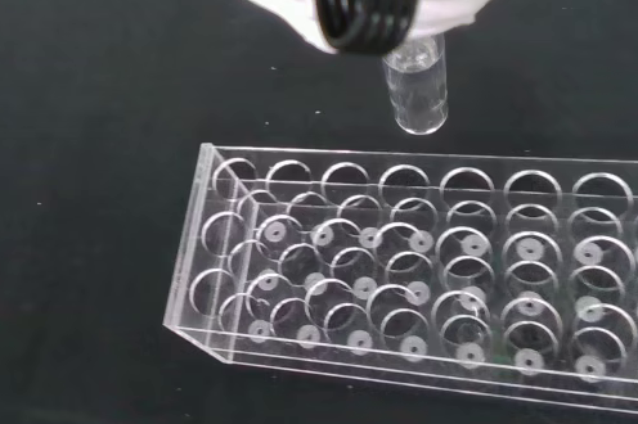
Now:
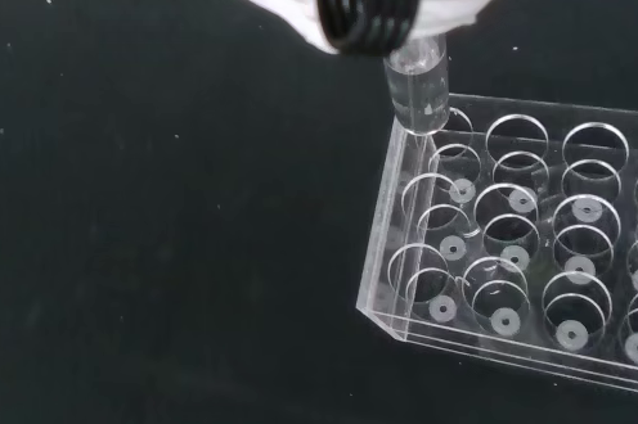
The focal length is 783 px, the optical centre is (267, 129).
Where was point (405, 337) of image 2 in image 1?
[230, 358]
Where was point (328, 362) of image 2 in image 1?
[167, 389]
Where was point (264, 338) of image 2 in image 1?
[112, 374]
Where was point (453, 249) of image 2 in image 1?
[268, 280]
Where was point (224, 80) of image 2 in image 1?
[81, 151]
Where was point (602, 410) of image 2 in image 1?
[387, 404]
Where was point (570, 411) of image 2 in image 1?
[362, 408]
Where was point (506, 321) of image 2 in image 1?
[309, 337]
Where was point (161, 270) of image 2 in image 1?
[23, 323]
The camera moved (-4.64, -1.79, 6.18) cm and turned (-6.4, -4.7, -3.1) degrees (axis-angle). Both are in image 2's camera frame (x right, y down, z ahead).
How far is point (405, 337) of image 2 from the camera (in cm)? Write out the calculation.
In image 1: (230, 358)
Lens distortion: small
With the camera's turn undone = (230, 358) rotated by (6.4, 4.7, 3.1) degrees = (285, 265)
Parallax in x = 285 - 405 = -120 px
Pixels from centre = 285 - 267 = 18 px
Depth = (focal length * move right - pixels from centre * move ahead) / parallax = (783 * (-4.64) - 18 * 6.18) / (-120) = (-3633.12 - 111.24) / (-120) = -3744.36 / (-120) = 31.2 cm
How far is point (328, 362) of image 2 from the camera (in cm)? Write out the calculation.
In image 1: (167, 389)
Lens distortion: small
With the camera's turn undone = (167, 389) rotated by (6.4, 4.7, 3.1) degrees = (223, 290)
Parallax in x = 223 - 328 = -105 px
Pixels from centre = 223 - 267 = -44 px
Depth = (focal length * move right - pixels from centre * move ahead) / parallax = (783 * (-4.64) - (-44) * 6.18) / (-105) = (-3633.12 - (-271.92)) / (-105) = -3361.2 / (-105) = 32.0 cm
